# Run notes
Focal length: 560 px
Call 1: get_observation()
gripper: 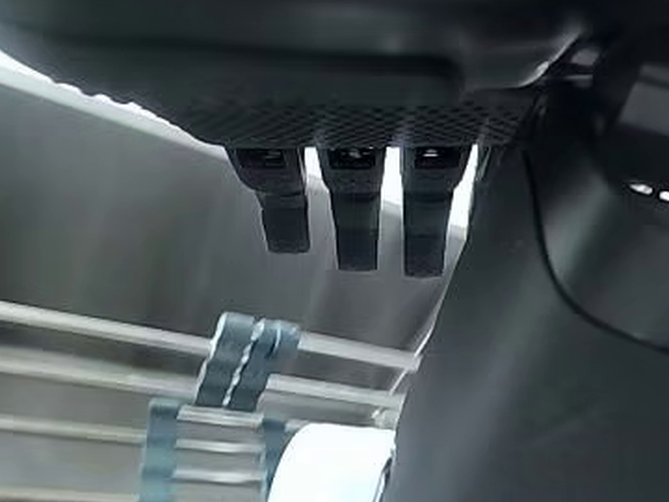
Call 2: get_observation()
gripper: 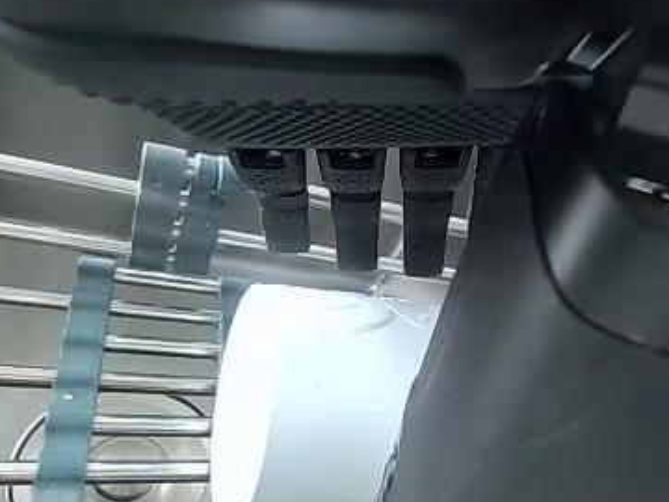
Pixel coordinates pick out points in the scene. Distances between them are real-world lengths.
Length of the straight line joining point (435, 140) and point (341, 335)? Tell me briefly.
3.5 in
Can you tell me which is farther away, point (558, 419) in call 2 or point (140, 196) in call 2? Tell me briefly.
That would be point (140, 196) in call 2.
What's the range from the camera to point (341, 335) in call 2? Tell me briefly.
Roughly 6.2 in.
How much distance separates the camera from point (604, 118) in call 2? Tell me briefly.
2.1 in from the camera.
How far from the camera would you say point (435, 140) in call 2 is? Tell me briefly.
Estimated at 3.1 in.
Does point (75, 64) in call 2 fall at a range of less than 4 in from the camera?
yep
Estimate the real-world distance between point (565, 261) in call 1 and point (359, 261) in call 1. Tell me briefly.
4.7 in or so.
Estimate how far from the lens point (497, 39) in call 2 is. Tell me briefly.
Its depth is about 2.2 in.
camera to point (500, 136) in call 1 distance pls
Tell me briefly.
2.9 in.
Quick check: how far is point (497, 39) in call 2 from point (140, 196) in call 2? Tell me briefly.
Roughly 6.9 in.
